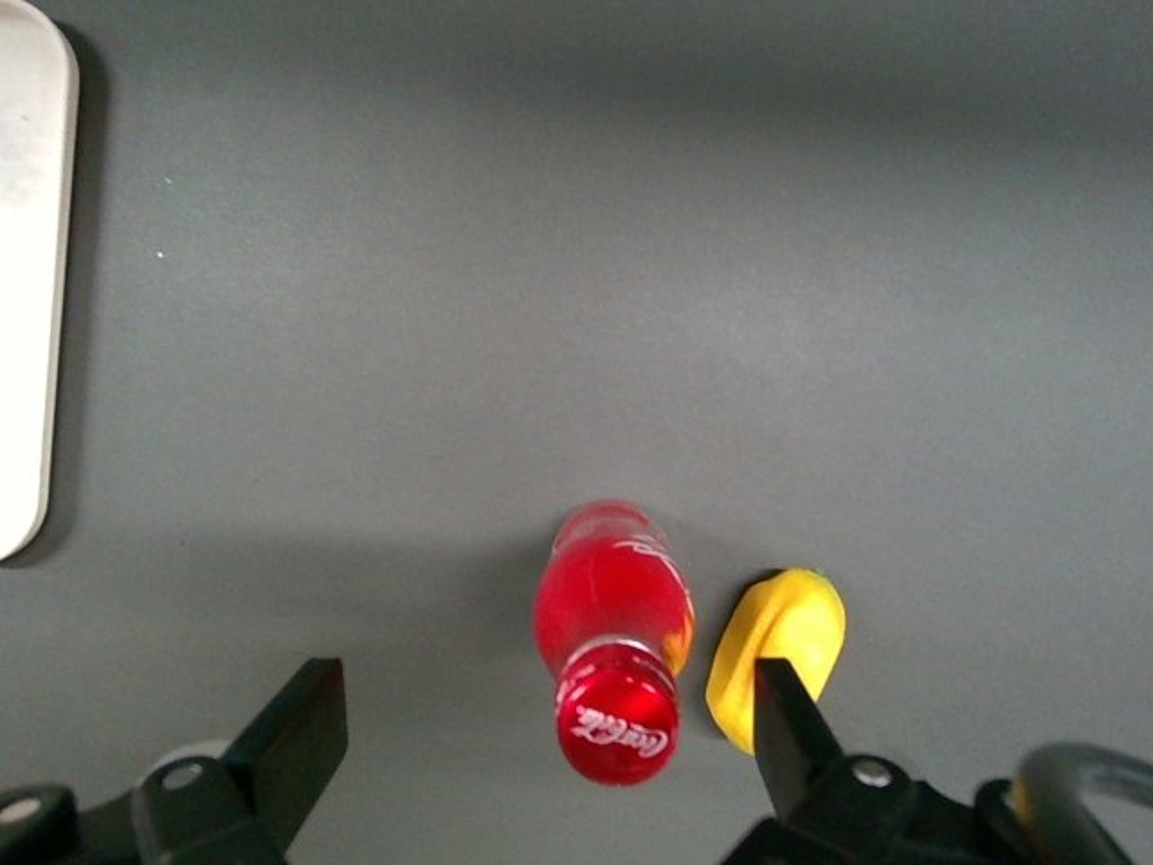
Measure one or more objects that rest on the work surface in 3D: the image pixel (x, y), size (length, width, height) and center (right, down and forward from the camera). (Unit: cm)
1. red bottle: [613, 615]; [4.4, 4.0, 18.6]; [1.2, 5.1, 24.0] cm

